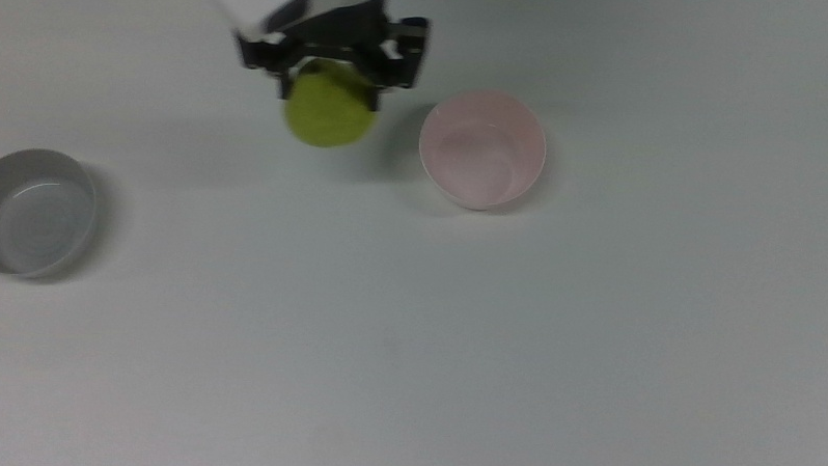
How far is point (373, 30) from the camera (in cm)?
63.9
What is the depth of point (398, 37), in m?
0.670
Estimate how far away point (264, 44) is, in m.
0.708
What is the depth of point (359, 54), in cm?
67.2
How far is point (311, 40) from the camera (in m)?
0.627
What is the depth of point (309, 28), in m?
0.615
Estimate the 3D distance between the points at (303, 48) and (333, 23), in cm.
6.6
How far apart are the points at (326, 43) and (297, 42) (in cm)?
5.2
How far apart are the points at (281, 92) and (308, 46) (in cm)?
8.9
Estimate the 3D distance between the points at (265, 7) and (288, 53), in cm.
13.7
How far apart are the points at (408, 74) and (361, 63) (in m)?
0.038
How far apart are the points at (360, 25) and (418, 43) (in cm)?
5.9
